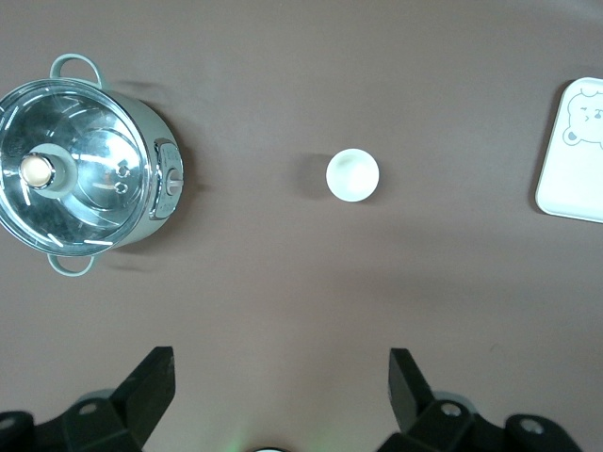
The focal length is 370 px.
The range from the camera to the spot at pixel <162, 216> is 0.562m.
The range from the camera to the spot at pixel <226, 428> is 0.699m.
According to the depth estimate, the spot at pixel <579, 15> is 0.568m from the camera.
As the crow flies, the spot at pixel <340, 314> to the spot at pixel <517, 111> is 0.452m.
